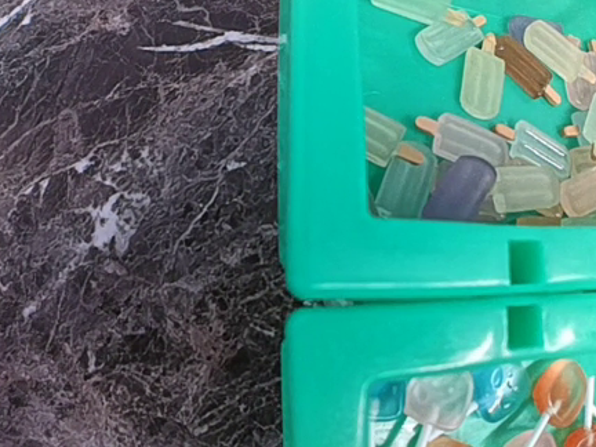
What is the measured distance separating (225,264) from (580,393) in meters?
0.152

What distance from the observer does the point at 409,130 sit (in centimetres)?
14.8

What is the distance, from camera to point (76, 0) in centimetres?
23.7

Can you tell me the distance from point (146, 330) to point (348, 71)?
16.5 centimetres

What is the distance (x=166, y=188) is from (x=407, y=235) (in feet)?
0.552

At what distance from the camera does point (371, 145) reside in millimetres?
140

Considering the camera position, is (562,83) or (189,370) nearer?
(562,83)

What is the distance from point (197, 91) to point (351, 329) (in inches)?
7.46

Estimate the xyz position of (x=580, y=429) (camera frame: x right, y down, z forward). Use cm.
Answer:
(10.1, 7.3, 13.8)

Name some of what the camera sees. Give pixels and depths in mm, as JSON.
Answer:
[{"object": "green plastic bin", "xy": [322, 375], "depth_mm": 59}]

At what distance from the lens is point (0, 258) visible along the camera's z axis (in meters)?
0.202

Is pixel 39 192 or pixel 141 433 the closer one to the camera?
pixel 141 433

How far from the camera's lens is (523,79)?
0.158 m

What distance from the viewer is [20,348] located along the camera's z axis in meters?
0.193

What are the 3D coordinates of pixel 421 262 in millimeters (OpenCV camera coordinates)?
(16, 5, 61)

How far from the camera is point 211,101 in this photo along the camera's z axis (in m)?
0.222

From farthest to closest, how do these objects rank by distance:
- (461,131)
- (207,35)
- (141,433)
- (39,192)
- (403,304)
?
(207,35) → (39,192) → (141,433) → (461,131) → (403,304)

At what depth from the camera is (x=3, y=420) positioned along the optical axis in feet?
0.604
